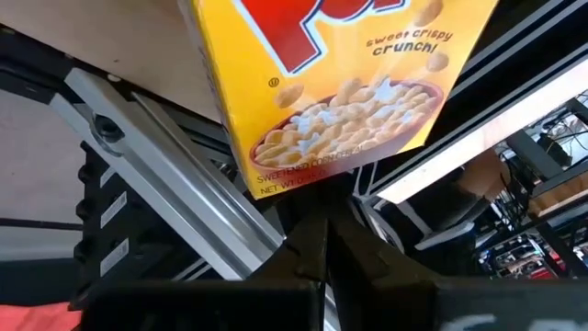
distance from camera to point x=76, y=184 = 129.0 centimetres
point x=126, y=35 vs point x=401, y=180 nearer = point x=126, y=35
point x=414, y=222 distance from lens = 131.4 centimetres
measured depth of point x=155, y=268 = 21.8 centimetres
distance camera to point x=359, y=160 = 9.5 centimetres
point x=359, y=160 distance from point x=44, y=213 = 175.8 centimetres
